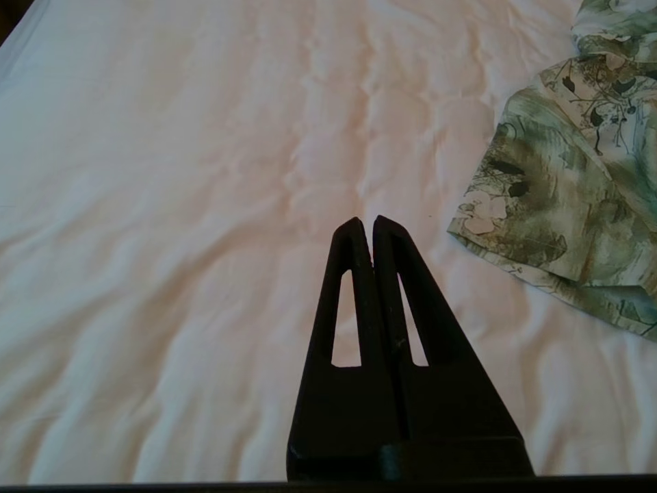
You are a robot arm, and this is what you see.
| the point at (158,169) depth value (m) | 0.382 |
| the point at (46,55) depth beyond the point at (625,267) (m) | 0.135 |
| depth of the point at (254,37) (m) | 0.499 |
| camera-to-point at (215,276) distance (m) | 0.328 |
